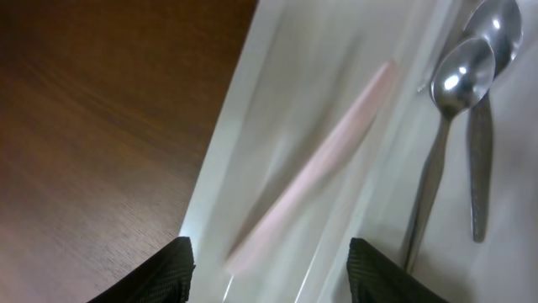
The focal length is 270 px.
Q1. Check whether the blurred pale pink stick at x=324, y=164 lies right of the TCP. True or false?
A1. true

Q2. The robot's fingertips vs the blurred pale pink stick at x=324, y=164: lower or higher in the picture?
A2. lower

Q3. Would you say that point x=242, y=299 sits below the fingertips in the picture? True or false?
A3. true

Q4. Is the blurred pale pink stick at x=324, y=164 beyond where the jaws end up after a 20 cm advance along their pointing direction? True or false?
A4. false

